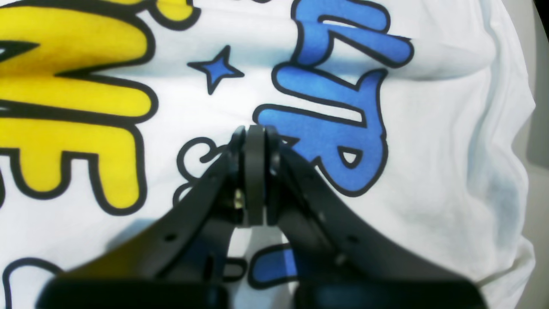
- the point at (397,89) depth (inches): 6.2
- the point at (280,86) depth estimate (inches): 5.5
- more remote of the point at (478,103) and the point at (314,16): point at (478,103)
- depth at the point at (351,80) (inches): 5.9
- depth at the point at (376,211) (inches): 6.0
